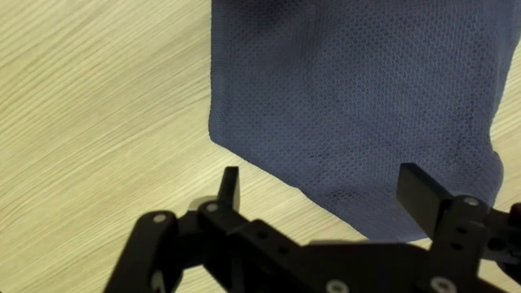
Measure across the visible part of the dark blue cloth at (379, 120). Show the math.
True span ≈ 29.7 cm
Edge pixels: (209, 120), (491, 120)
Apparent span = 491 − 209 = 282 px
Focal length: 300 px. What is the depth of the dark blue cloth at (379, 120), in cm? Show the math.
Depth = focal length × true span ÷ apparent span = 300 × 29.7 ÷ 282 = 31.6 cm
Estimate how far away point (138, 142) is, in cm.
35.5
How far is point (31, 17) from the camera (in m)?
0.318
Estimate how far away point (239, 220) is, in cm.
10.2
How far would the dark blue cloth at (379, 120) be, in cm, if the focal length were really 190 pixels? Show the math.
Depth = focal length × true span ÷ apparent span = 190 × 29.7 ÷ 282 = 20.0 cm
